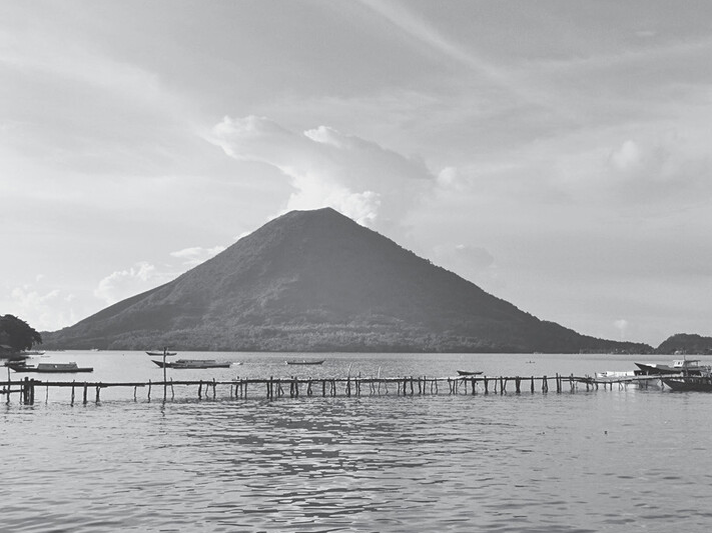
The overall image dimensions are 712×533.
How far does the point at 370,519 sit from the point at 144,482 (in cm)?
1149

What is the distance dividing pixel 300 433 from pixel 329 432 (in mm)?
1949

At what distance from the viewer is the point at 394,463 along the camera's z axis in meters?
39.4

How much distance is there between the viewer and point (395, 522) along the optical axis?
88.3 ft

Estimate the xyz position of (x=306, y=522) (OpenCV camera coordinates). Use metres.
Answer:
(-1.60, 8.47, 26.81)

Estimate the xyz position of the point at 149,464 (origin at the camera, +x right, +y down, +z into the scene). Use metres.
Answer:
(-9.81, 9.47, 39.10)

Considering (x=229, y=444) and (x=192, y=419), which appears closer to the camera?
(x=229, y=444)

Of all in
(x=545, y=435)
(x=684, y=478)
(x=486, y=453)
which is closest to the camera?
(x=684, y=478)

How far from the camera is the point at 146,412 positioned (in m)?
70.3

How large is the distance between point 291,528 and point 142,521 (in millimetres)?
5053

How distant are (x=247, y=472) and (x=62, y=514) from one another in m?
9.86

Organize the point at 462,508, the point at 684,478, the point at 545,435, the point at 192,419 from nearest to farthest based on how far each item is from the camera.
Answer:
the point at 462,508
the point at 684,478
the point at 545,435
the point at 192,419

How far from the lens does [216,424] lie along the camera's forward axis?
194 ft

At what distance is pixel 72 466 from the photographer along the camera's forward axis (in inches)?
1526

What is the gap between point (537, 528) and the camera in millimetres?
26128

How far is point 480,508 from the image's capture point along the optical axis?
94.8 ft

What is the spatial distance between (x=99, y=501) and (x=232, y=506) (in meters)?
5.09

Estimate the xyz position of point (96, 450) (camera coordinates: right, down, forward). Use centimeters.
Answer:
(-1396, 996, 4437)

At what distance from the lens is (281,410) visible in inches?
2871

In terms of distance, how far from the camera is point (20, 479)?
35.2 metres

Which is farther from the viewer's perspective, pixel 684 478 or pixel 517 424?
pixel 517 424

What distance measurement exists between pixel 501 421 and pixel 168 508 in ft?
122
